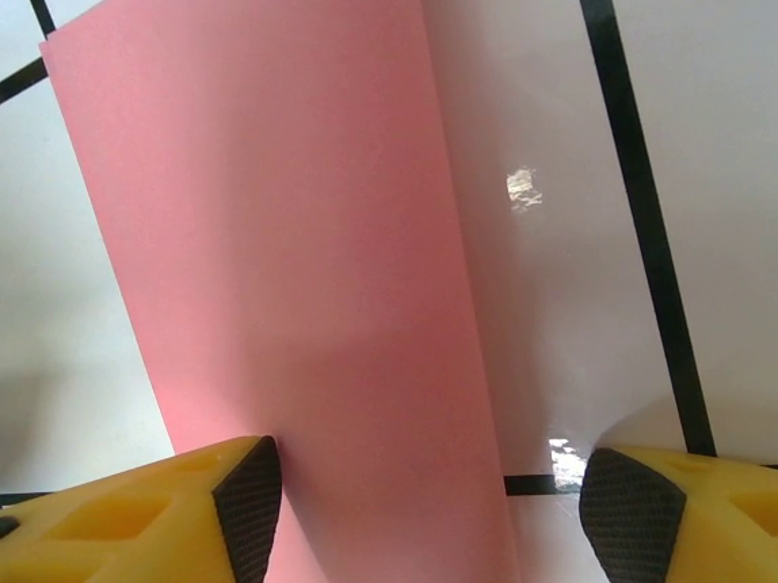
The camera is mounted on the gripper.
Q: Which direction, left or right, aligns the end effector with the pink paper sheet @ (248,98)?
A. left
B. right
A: A. left
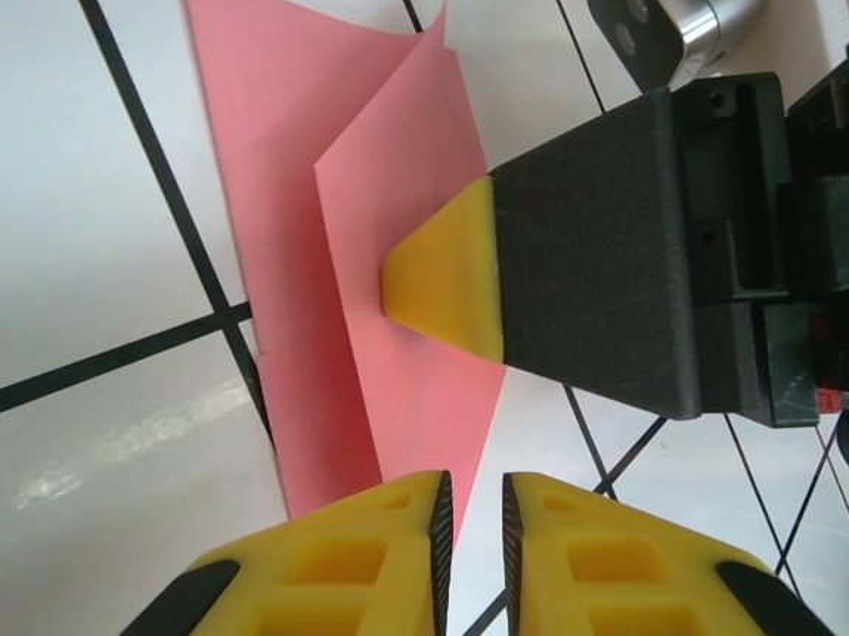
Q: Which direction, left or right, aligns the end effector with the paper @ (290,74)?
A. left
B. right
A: A. left
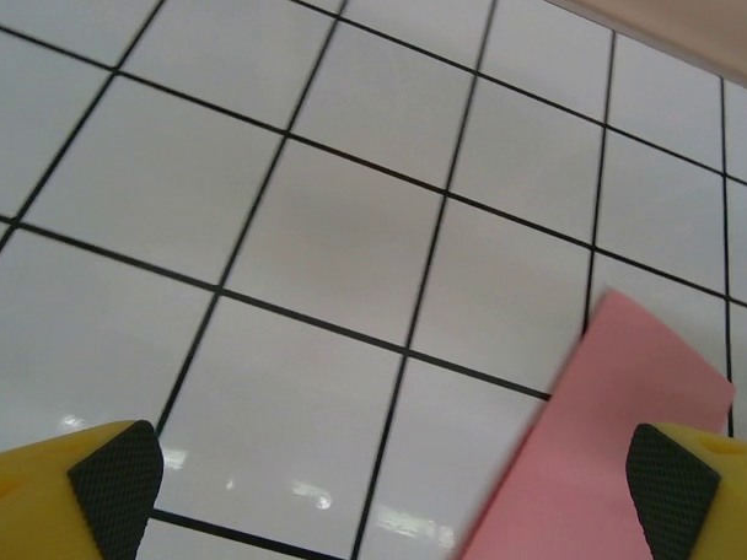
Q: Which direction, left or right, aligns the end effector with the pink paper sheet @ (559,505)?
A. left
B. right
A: B. right
